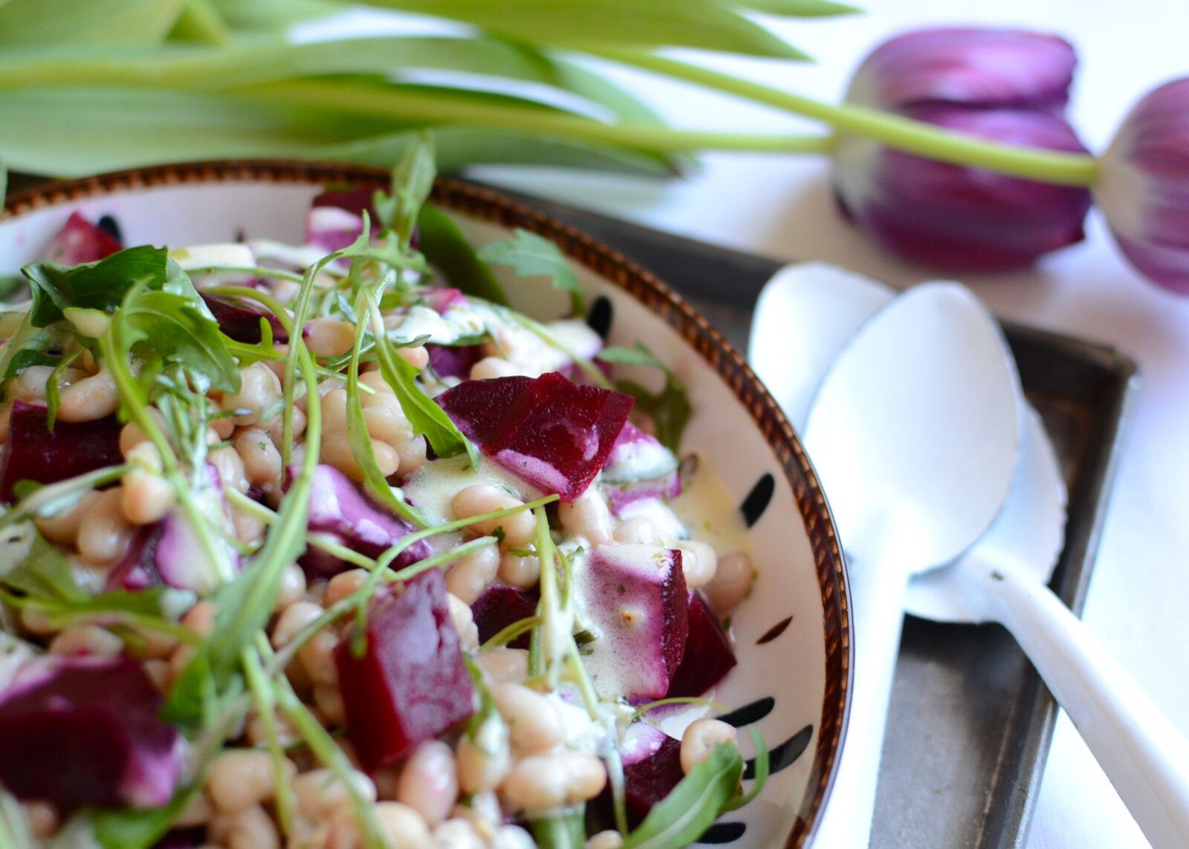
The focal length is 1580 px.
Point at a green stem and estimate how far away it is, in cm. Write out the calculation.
Position in the image: (525, 119)
Endpoints: (239, 90), (829, 148)
Span in the image = sqrt((829 - 239)^2 + (148 - 90)^2) = 593 px
Actual span: about 11.2 cm
Distance from the camera = focal length * actual span / span in the image = 1580 * 11.2 / 593 = 29.8 cm
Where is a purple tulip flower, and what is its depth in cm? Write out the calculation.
Position in the image: (972, 107)
Endpoints: (945, 267), (984, 31)
Span in the image = sqrt((984 - 945)^2 + (267 - 31)^2) = 239 px
Actual span: about 4.6 cm
Distance from the camera = focal length * actual span / span in the image = 1580 * 4.6 / 239 = 30.4 cm
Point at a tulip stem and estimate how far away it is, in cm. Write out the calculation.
Position in the image: (883, 125)
Endpoints: (598, 50), (1094, 182)
Span in the image = sqrt((1094 - 598)^2 + (182 - 50)^2) = 513 px
Actual span: about 9.6 cm
Distance from the camera = focal length * actual span / span in the image = 1580 * 9.6 / 513 = 29.6 cm
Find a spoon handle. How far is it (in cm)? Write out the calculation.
Position in the image: (865, 702)
Endpoints: (846, 847), (883, 564)
Span in the image = sqrt((883 - 846)^2 + (847 - 564)^2) = 285 px
Actual span: about 4.2 cm
Distance from the camera = focal length * actual span / span in the image = 1580 * 4.2 / 285 = 23.3 cm
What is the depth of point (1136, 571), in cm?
26.8
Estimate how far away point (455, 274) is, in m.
0.27
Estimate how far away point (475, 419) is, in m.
0.23
